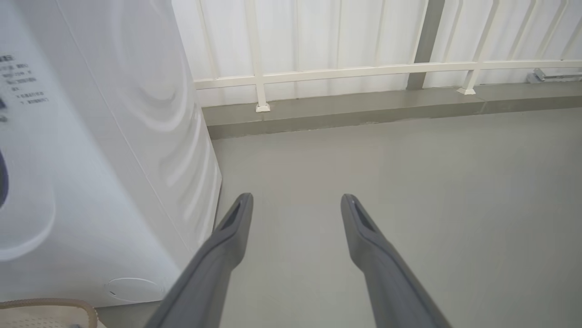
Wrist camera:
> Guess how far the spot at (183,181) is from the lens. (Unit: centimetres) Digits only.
43.9
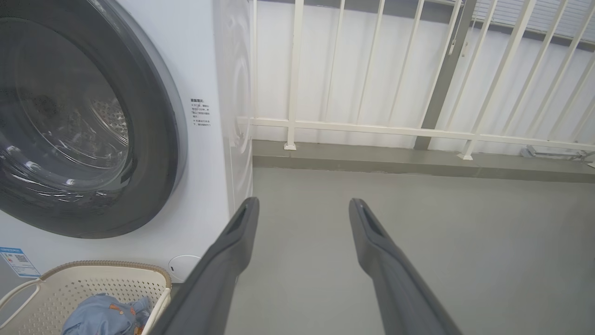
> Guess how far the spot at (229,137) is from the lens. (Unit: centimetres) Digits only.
44.8
